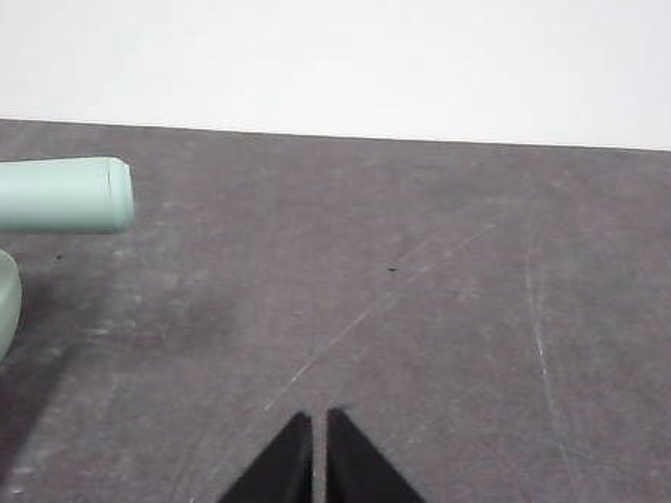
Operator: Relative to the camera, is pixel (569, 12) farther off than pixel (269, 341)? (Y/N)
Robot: Y
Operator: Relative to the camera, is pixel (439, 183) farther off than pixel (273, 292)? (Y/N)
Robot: Y
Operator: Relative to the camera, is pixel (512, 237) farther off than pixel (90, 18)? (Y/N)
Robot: N
